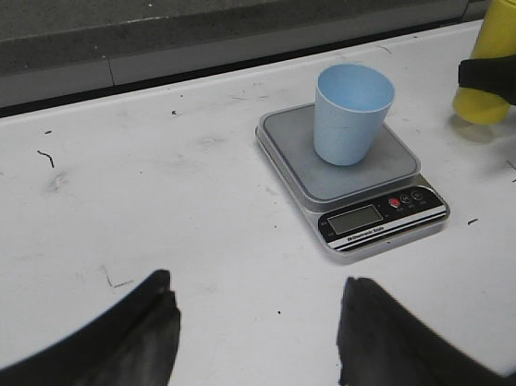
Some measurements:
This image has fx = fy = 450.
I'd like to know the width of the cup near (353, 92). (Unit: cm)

About 6.8 cm across.

